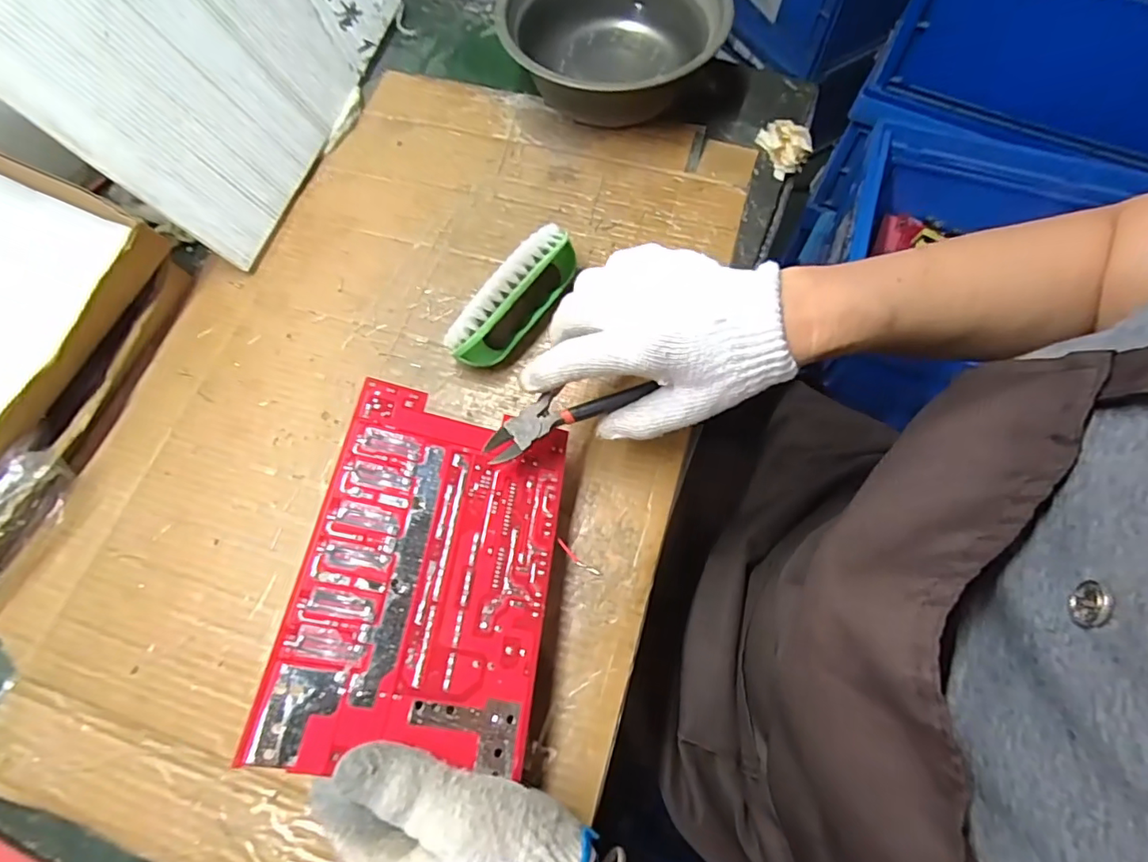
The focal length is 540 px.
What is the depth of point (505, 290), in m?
0.377
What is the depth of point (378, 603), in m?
0.294
